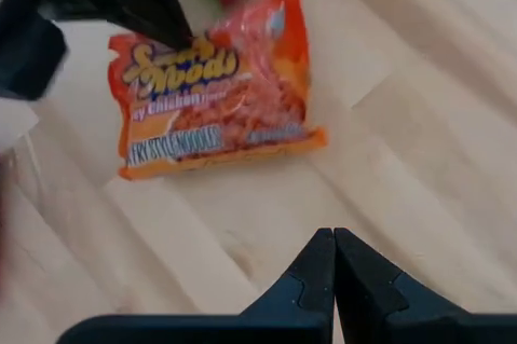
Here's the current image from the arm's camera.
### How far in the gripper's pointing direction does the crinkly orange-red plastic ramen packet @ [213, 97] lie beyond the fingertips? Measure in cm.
13.7 centimetres.

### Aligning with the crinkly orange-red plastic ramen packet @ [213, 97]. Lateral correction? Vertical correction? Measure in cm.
Left: 7.0 centimetres, up: 2.7 centimetres.

